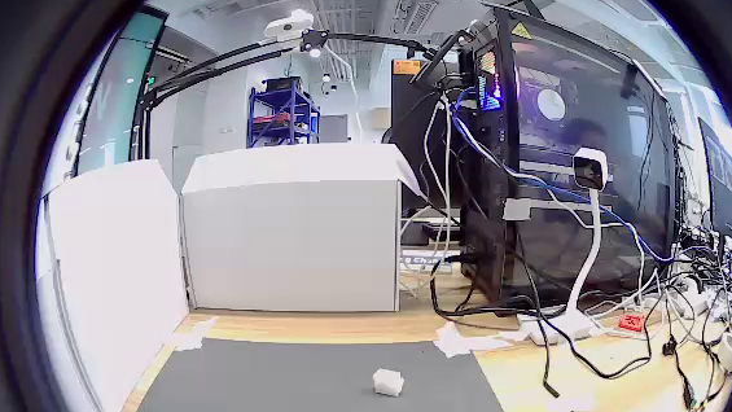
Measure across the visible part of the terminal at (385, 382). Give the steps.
Actual size ≈ 3.1 cm
Opposite edges: (372, 380), (403, 385)
Size in pixels = √((403 - 372)² + (385 - 380)²) = 31 px
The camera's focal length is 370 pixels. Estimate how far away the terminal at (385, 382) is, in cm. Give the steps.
Distance = focal length · actual size / size in pixels = 370 · 3.1 / 31 = 37.0 cm
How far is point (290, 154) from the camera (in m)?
0.51
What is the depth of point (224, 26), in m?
3.05
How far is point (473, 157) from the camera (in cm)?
58.3
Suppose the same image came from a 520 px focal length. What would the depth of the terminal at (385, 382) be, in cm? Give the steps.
Distance = focal length · actual size / size in pixels = 520 · 3.1 / 31 = 52.0 cm
